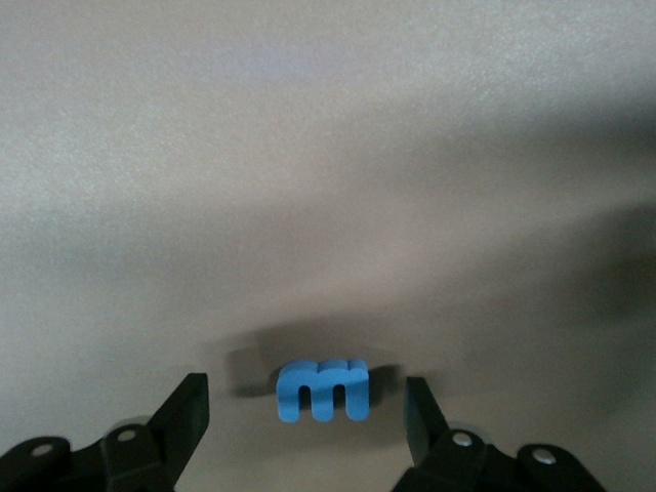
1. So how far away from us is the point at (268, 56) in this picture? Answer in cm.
around 13.3 cm
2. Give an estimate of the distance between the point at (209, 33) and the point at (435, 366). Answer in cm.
around 14.8 cm
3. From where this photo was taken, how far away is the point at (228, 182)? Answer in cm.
around 14.3 cm
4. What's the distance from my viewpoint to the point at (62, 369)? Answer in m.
around 0.161 m
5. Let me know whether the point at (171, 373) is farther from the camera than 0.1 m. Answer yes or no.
yes
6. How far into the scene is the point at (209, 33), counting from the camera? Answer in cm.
around 13.1 cm
